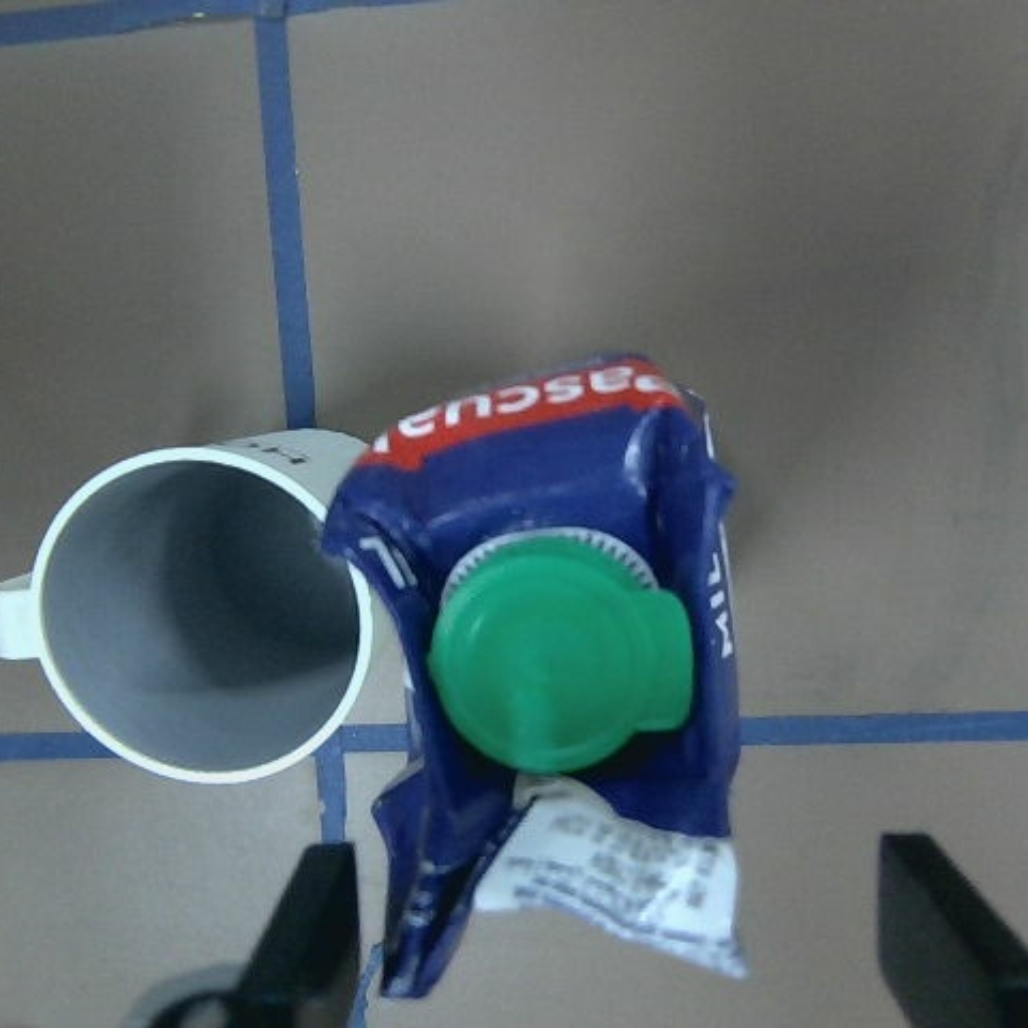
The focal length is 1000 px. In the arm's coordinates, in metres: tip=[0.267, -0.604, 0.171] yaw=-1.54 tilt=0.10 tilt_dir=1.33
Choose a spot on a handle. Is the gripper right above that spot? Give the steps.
Handle: pixel (13, 620)
Spot straight below the gripper: (625, 648)
Offset right in the picture ≈ -0.150 m
Offset up in the picture ≈ 0.028 m
Picture right, in the arm's axes = (cos(yaw), sin(yaw)) = (cos(-1.54), sin(-1.54)) = (0.031, -1.000)
Picture up, in the arm's axes = (-sin(yaw), cos(yaw)) = (1.000, 0.031)
Move = offset right × picture right + offset up × picture up = -0.150 × (0.031, -1.000) + 0.028 × (1.000, 0.031) = (0.023, 0.151) m
Target = tip + move = (0.267, -0.604) + (0.023, 0.151) = (0.290, -0.453) m
Length of the move = √(0.023² + 0.151²) = 0.153 m
Lined up (within 0.02 m)? 0.153 ≥ 0.02, so no
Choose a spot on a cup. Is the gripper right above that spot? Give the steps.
Cup: pixel (185, 615)
Spot straight below the gripper: (625, 648)
Offset right in the picture ≈ -0.130 m
Offset up in the picture ≈ 0.019 m
Picture right, in the arm's axes = (cos(yaw), sin(yaw)) = (cos(-1.54), sin(-1.54)) = (0.031, -1.000)
Picture up, in the arm's axes = (-sin(yaw), cos(yaw)) = (1.000, 0.031)
Move = offset right × picture right + offset up × picture up = -0.130 × (0.031, -1.000) + 0.019 × (1.000, 0.031) = (0.015, 0.131) m
Target = tip + move = (0.267, -0.604) + (0.015, 0.131) = (0.282, -0.473) m
Length of the move = √(0.015² + 0.131²) = 0.132 m
Lined up (within 0.02 m)? 0.132 ≥ 0.02, so no
